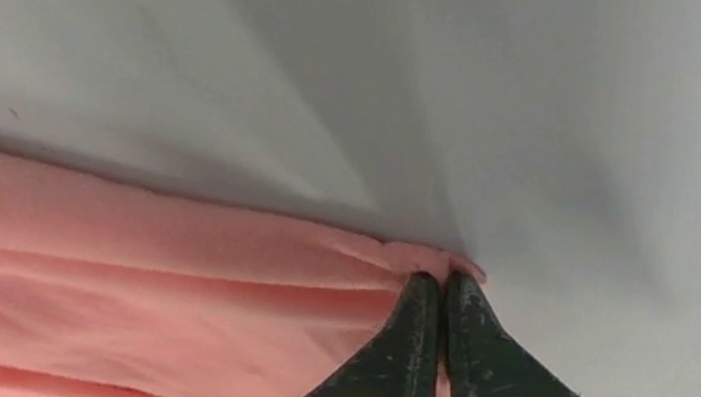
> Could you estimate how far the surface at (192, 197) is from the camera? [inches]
6.1 in
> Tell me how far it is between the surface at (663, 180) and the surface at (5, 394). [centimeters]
23.8 cm
